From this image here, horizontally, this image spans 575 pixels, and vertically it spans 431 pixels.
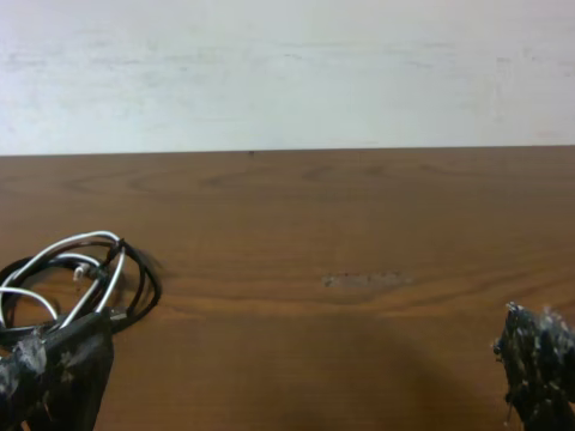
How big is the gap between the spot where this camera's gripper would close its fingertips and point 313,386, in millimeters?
195

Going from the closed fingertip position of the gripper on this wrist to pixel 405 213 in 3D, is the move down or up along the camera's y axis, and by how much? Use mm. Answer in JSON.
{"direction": "up", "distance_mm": 36}

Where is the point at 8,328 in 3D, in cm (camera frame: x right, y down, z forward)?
(-22.5, 9.2, 31.8)

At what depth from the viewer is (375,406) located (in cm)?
25.5

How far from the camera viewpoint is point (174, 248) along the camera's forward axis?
0.41m

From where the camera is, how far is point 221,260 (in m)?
0.39

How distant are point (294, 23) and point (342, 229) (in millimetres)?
295

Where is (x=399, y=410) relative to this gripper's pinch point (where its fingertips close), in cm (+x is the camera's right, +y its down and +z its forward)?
(7.1, 9.3, 15.7)

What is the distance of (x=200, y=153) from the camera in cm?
62.2

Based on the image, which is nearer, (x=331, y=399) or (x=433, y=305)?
(x=331, y=399)

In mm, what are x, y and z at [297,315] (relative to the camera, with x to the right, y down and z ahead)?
(9, 84, 325)

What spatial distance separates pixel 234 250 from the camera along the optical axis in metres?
0.40

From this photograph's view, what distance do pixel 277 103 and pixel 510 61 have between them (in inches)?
13.31

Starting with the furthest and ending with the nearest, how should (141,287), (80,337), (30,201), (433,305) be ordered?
(30,201) > (141,287) > (433,305) > (80,337)

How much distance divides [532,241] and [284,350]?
28.8cm

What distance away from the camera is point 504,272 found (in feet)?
1.18

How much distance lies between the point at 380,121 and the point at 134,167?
37.7 cm

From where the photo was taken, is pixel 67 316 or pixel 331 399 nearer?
pixel 331 399

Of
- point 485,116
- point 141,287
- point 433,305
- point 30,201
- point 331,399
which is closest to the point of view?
point 331,399

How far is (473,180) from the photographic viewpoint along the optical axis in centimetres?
51.5

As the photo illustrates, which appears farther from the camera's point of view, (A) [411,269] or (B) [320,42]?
(B) [320,42]

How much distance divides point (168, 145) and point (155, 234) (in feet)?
0.76

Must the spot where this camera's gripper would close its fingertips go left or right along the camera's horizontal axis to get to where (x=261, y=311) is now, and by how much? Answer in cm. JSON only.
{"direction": "left", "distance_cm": 2.4}

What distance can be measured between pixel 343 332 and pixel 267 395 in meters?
0.08

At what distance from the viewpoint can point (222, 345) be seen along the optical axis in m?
0.30

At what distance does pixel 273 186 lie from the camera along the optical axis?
20.43 inches

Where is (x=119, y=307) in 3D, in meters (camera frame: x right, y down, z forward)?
(-0.146, 0.080, 0.342)
